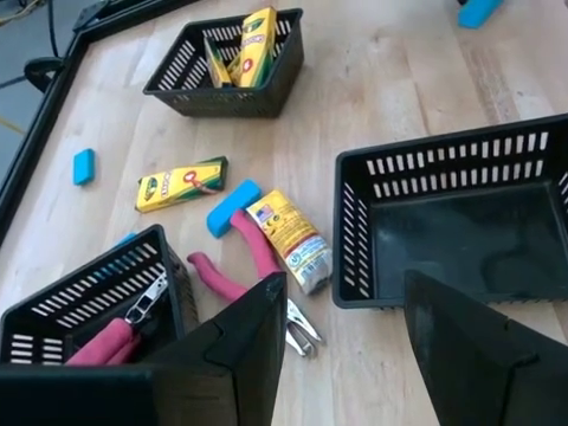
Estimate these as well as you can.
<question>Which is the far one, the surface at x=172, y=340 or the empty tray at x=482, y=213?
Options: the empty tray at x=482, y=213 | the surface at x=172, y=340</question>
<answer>the surface at x=172, y=340</answer>
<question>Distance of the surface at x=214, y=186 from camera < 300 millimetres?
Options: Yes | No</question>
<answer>No</answer>
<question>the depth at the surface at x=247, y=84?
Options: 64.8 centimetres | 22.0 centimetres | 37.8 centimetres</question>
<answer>37.8 centimetres</answer>
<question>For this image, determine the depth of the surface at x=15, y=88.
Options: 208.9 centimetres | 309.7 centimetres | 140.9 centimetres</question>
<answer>309.7 centimetres</answer>
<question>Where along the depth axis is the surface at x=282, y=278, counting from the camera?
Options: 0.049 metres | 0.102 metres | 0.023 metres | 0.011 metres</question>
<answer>0.102 metres</answer>
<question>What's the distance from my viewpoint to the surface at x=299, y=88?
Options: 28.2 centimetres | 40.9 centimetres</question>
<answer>40.9 centimetres</answer>
